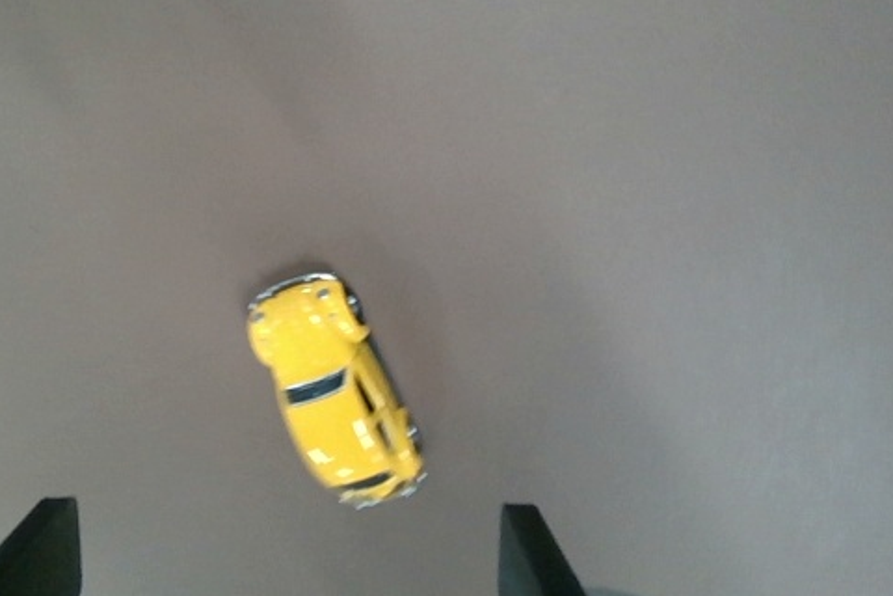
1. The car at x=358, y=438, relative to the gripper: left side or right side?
right
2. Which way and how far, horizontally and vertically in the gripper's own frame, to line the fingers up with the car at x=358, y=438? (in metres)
0.018 metres right, 0.032 metres down
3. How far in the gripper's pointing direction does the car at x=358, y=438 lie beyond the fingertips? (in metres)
0.134 metres
